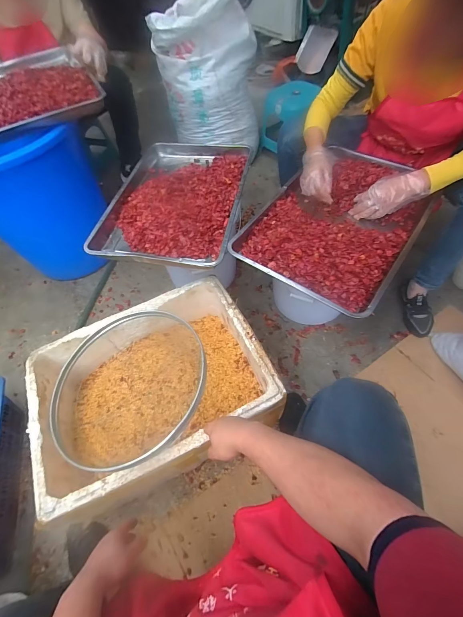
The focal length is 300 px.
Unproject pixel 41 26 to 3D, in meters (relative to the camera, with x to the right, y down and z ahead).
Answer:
(-0.778, -1.152, 1.206)

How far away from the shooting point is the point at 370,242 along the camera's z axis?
0.732 metres

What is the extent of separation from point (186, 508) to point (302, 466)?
1.997 ft

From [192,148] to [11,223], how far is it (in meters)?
0.796

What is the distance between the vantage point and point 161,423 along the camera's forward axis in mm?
758

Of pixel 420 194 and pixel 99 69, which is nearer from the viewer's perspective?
pixel 420 194

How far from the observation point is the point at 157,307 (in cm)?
91.3

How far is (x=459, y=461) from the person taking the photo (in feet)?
2.787

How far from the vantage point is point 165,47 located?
1310mm

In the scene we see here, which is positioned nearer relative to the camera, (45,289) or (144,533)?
(144,533)

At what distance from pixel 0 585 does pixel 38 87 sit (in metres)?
1.475

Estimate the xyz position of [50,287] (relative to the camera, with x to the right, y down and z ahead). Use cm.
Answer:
(-82.7, -9.4, 135.0)

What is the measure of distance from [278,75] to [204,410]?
2.251m

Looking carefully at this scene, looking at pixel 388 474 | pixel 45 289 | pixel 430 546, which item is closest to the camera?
pixel 430 546

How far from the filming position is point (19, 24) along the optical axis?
119.3 centimetres

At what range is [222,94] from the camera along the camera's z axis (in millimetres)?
1402

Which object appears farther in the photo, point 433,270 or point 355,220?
point 433,270

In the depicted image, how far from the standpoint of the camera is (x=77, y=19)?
1.227 meters

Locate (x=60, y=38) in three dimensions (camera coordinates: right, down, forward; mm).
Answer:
(-720, -1138, 1242)

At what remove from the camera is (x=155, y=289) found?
1.292 meters

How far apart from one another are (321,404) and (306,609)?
255 millimetres

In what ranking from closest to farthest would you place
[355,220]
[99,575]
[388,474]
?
[388,474], [99,575], [355,220]

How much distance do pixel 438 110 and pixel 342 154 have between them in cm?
28.8
